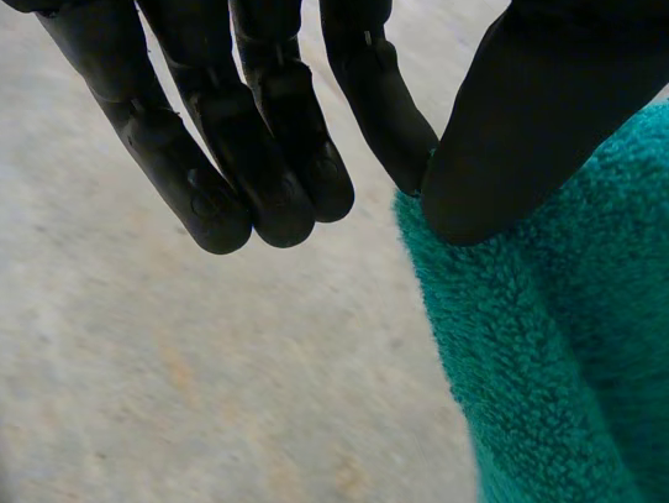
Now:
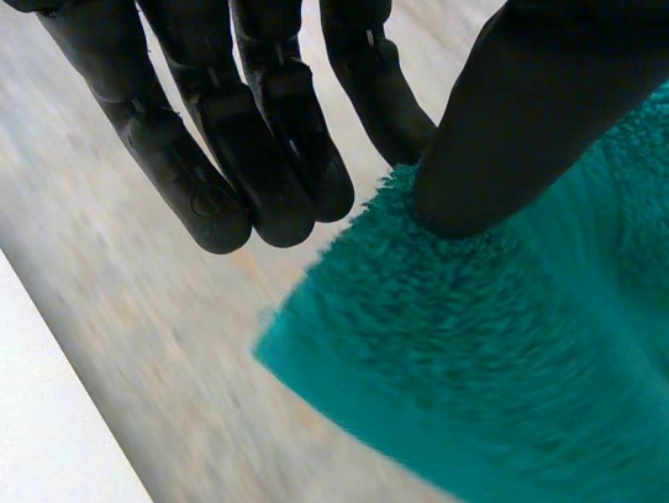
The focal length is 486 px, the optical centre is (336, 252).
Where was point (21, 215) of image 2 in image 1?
out of view
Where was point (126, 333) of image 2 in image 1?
[50, 439]
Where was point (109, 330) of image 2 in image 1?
[33, 434]
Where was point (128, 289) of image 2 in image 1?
[62, 392]
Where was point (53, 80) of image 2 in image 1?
[31, 163]
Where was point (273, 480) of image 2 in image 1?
out of view
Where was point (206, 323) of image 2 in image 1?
[133, 441]
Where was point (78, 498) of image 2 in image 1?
out of view
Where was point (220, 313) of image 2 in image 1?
[148, 432]
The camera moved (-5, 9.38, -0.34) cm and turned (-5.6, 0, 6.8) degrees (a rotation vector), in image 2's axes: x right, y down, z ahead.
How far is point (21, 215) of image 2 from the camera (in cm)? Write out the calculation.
Match in image 1: out of view, so can't triangulate
Depth by eye ≈ 58.7 cm
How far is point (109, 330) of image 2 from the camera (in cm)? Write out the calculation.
Match in image 1: (33, 434)
Lens distortion: small
Without the rotation = (33, 434) rotated by (5.6, 0, -6.8) degrees = (63, 415)
Disparity in y = 415 − 330 = 85 px
Pixels from centre = 415 − 252 = 163 px
Depth = (focal length × move down − pixels from centre × move ahead) ÷ disparity = (486 × 9.38 − 163 × (-0.34)) ÷ 85 = (4558.68 − (-55.42)) ÷ 85 = 4614.1 ÷ 85 = 54.3 cm
